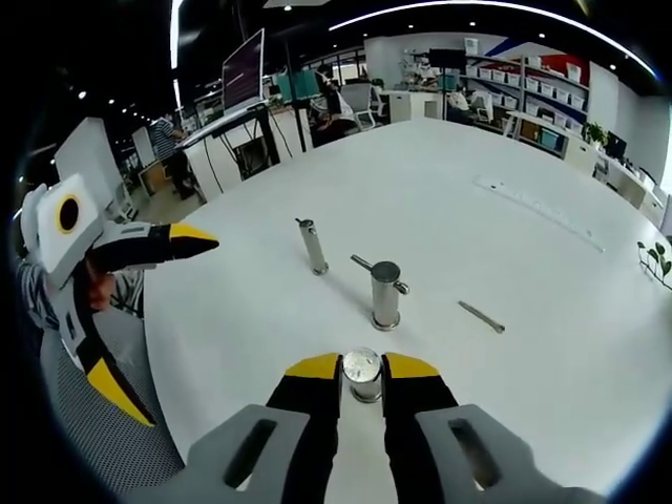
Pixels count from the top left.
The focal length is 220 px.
Query: How far would I have to move to get from the bench located at (471, 211) to point (402, 93) in a straight line? Measure in inches.
Result: Looks like 136.6 inches.
Query: How far would I have to move to get from point (418, 99) to the cotter pin located at (480, 314) in a straight line? Measure in inches.
Result: Looks like 147.3 inches.
Query: How far would I have to move to get from point (511, 211) to point (170, 197) in a straight line? Measure in inches.
Result: Looks like 170.3 inches.
Query: How far would I have to move to get from point (214, 185) to point (306, 410) in a straight line? Measure in inches.
Result: Looks like 82.1 inches.
Query: camera to the bench located at (471, 211) distance pls
Measure in inches.
Result: Somewhere near 11.5 inches.
Query: Let me know the depth of point (511, 211). Measure in inches.
Result: The camera is 11.2 inches from point (511, 211).
